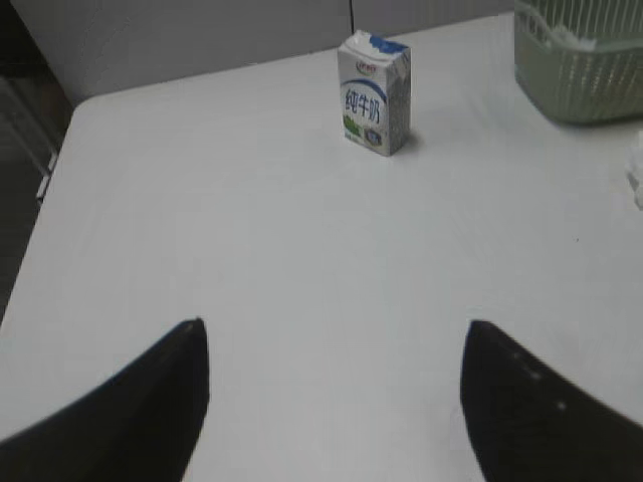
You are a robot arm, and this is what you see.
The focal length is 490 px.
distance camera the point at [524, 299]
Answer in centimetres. 37.8 centimetres
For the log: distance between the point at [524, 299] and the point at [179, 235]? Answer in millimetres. 307 millimetres
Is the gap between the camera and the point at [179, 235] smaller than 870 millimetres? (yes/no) yes
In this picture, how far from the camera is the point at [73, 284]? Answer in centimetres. 43.8 centimetres
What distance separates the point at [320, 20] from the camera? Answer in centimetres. 63.9 centimetres
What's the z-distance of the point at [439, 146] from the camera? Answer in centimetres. 51.0 centimetres
